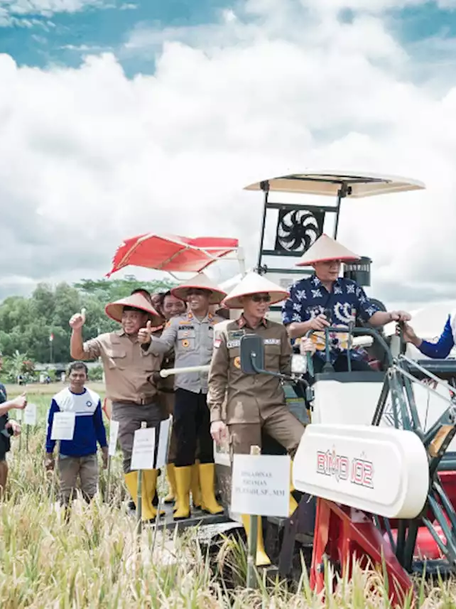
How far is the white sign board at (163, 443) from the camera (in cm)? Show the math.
Edges: (165, 418), (160, 468)
True size ~ 37.1 cm
Apparent size = sqrt((165 - 160)**2 + (468 - 418)**2) = 50 px
Focal length ~ 870 px
Distance = focal length * true size / apparent size = 870 * 37.1 / 50 = 645.5 cm
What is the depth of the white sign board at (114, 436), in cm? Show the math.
Edges: (114, 420), (111, 455)
True size ~ 30.6 cm
Apparent size = sqrt((114 - 111)**2 + (455 - 420)**2) = 35 px
Distance = focal length * true size / apparent size = 870 * 30.6 / 35 = 760.6 cm
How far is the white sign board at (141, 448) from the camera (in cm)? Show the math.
Edges: (144, 425), (142, 470)
True size ~ 32.1 cm
Apparent size = sqrt((144 - 142)**2 + (470 - 425)**2) = 45 px
Distance = focal length * true size / apparent size = 870 * 32.1 / 45 = 620.6 cm
